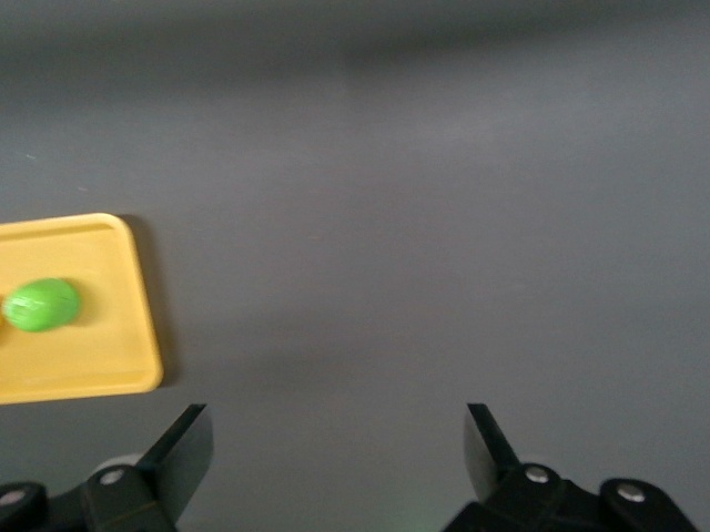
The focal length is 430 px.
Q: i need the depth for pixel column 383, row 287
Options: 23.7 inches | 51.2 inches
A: 23.7 inches
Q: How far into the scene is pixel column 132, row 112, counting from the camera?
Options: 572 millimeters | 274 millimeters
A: 572 millimeters
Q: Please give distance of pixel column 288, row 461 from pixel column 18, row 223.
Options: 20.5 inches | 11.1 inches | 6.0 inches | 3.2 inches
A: 20.5 inches
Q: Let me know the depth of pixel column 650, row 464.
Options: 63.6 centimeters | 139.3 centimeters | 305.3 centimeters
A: 63.6 centimeters
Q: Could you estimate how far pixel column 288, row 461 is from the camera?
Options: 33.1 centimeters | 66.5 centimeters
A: 66.5 centimeters
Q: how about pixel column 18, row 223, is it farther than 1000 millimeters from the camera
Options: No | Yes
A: No
